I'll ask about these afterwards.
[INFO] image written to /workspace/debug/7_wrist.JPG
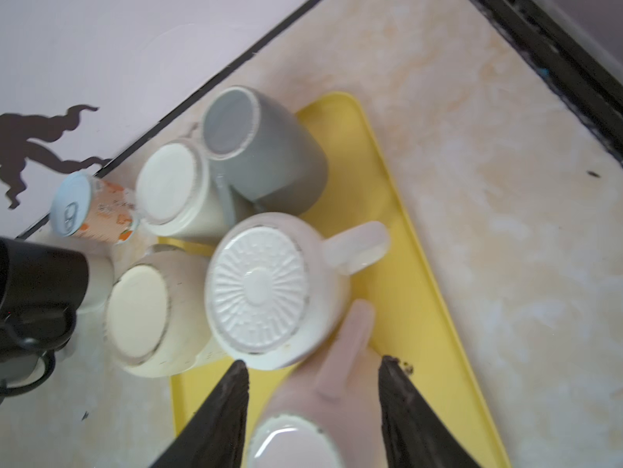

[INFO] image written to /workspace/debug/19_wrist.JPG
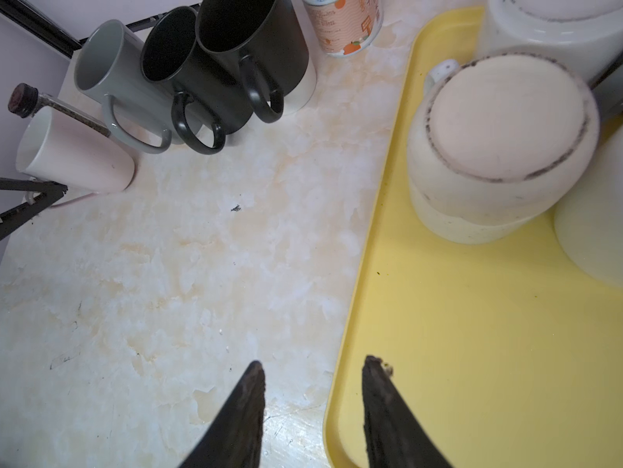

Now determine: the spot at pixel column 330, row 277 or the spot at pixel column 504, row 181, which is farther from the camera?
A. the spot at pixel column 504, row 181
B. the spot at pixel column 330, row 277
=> B.
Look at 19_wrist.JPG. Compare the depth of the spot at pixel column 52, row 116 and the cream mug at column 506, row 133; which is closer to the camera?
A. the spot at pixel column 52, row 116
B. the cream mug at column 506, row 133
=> B.
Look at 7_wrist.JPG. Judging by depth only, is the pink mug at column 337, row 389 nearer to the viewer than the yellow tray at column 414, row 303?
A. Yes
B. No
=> A.
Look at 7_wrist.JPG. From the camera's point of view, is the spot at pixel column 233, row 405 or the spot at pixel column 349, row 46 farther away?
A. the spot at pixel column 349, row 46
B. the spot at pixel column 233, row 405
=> A.
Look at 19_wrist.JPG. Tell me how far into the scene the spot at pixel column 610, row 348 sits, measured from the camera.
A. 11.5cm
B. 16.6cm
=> B.
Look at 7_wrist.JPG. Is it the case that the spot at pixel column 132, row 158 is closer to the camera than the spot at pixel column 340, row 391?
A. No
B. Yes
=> A.
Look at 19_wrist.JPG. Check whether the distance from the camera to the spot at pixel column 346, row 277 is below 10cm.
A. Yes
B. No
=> B.
